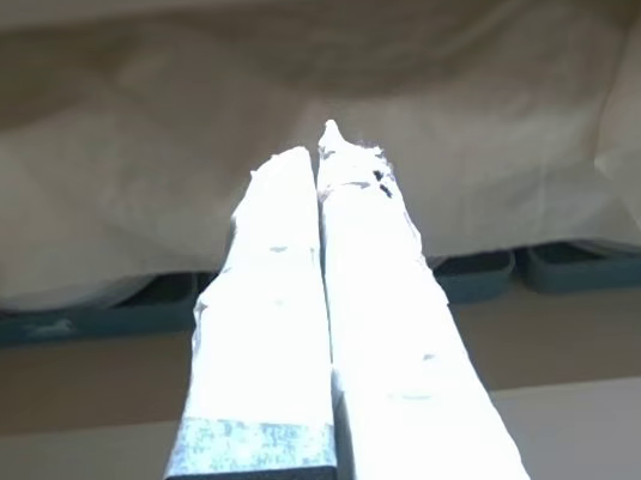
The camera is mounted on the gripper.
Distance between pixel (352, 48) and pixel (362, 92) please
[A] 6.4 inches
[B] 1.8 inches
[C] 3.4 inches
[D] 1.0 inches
B
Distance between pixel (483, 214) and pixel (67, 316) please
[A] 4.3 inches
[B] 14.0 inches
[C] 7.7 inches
B
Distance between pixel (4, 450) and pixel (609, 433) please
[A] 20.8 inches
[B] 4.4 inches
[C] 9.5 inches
A
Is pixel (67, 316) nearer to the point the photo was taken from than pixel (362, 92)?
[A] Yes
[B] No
B
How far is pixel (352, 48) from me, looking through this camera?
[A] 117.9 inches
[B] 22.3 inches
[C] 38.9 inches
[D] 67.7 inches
B
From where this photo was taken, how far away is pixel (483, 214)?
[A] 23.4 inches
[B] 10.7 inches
A
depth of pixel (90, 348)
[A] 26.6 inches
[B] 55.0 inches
A
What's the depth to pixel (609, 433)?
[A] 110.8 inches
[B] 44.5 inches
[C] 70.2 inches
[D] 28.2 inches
D
